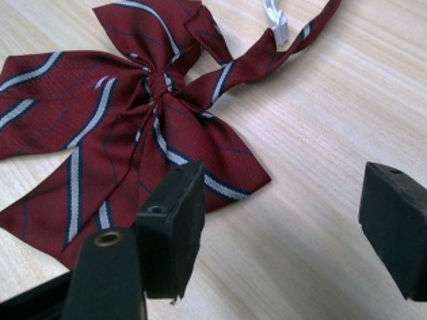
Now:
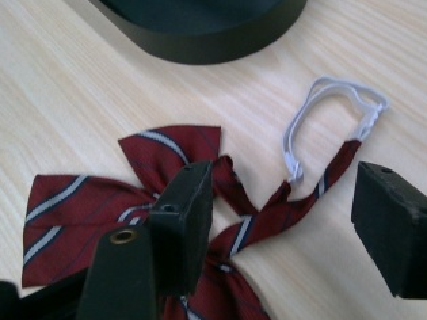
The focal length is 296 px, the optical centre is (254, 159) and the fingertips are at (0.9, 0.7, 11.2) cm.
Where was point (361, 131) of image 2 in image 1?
out of view
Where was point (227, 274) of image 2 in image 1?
[208, 120]
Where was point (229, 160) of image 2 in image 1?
[208, 12]
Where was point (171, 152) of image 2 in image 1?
[149, 17]
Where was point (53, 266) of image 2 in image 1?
[26, 134]
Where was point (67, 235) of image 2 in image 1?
[41, 108]
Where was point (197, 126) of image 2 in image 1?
[177, 0]
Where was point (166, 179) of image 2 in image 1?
[145, 43]
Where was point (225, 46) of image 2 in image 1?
out of view
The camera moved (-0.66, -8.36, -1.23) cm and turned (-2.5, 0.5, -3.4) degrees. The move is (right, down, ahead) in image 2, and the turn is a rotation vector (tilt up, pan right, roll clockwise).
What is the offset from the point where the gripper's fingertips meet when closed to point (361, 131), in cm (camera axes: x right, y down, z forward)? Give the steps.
Match in image 1: out of view, so can't triangulate
Depth by eye ≈ 17.7 cm
Right of the camera = (x - centre x) · depth / focal length = (361 - 254) · 17.7 / 296 = 6.4 cm
Down from the camera = (y - centre y) · depth / focal length = (131 - 159) · 17.7 / 296 = -1.7 cm
Offset = (right, down, depth) - fingertips = (6.4, -1.7, 17.7) - (0.9, 0.7, 11.2) = (5.5, -2.4, 6.5) cm
Would closing now pinch that exact spot? no
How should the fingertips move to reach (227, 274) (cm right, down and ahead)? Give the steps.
Match in image 1: (208, 120)
Lens distortion: small
Without the rotation = (208, 120) rotated by (2.5, -0.5, 3.4) degrees = (208, 104)
Shift in y = 104 - 274 = -170 px
Pixels from centre = 104 - 159 = -55 px
Depth = (focal length · move down - pixels from centre · move ahead) / shift = (296 · (-8.36) - (-55) · (-1.23)) / (-170) = (-2474.56 - 67.65) / (-170) = -2542.21 / (-170) = 15.0 cm
Right of the camera = (x - centre x) · depth / focal length = (227 - 254) · 15.0 / 296 = -1.4 cm
Down from the camera = (y - centre y) · depth / focal length = (274 - 159) · 15.0 / 296 = 5.8 cm
Offset = (right, down, depth) - fingertips = (-1.4, 5.8, 15.0) - (0.9, 0.7, 11.2) = (-2.3, 5.1, 3.8) cm
Would closing now pinch that exact spot? no
